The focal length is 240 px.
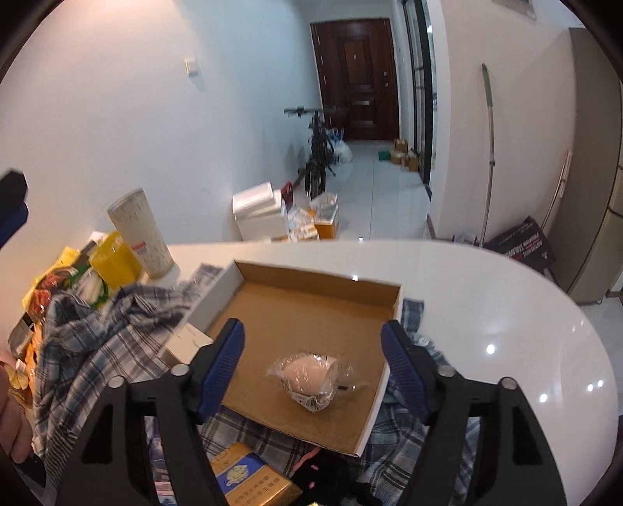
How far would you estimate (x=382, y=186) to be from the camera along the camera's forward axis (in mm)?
2262

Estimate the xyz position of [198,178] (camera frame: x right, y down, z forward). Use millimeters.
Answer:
(-572, -419, 1081)

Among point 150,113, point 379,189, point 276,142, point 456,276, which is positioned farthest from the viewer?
point 379,189

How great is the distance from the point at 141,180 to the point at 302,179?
1.870 m

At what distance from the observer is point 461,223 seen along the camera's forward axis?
127.9 cm

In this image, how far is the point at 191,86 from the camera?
0.867 meters

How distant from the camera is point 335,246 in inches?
16.33

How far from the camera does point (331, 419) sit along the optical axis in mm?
193

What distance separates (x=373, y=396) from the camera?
0.203 meters

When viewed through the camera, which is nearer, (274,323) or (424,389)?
(424,389)

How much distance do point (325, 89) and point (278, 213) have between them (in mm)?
3023

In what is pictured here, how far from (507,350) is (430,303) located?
134 millimetres

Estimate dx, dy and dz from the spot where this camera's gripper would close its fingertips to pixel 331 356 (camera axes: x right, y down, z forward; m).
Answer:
(0.022, 0.069, 0.119)

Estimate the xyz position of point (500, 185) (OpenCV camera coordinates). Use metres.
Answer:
(1.111, -0.434, 1.018)

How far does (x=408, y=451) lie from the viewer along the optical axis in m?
0.145

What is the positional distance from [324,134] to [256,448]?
2.413 meters

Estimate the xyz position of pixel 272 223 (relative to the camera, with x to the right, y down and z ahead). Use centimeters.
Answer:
(-22.7, -22.0, 140.3)

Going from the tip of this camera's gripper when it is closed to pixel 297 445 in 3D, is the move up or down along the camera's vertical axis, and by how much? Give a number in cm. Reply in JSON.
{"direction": "down", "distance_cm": 14.6}

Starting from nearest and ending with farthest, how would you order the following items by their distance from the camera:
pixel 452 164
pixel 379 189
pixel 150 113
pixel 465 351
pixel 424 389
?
1. pixel 424 389
2. pixel 465 351
3. pixel 150 113
4. pixel 452 164
5. pixel 379 189

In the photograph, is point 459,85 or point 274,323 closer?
point 274,323

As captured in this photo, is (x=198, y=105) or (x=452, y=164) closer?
(x=198, y=105)

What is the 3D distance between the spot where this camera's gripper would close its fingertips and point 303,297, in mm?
192

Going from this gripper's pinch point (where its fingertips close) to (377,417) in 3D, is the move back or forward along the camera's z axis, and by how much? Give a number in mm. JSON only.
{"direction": "forward", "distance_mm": 62}

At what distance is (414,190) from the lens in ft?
6.948

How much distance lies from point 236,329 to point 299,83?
304.1cm

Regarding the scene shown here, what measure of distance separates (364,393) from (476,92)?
1.375 meters

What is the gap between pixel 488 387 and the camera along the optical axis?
0.198 feet
